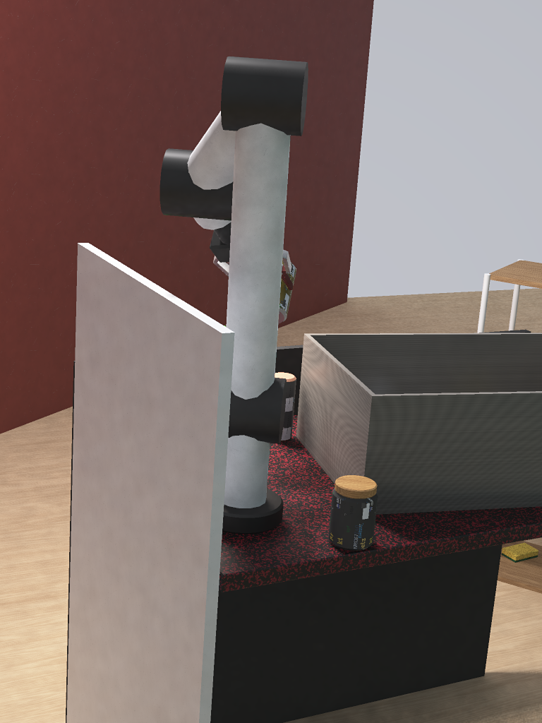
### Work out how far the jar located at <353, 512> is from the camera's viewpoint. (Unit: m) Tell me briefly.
Approximately 1.89 meters.

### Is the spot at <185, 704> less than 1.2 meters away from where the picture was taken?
No.

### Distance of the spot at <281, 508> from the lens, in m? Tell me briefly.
It's 1.99 meters away.

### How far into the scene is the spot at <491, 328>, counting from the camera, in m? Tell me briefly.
About 6.87 meters from the camera.

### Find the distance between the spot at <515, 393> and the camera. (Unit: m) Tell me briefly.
The depth is 2.07 meters.

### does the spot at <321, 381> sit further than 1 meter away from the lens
Yes.

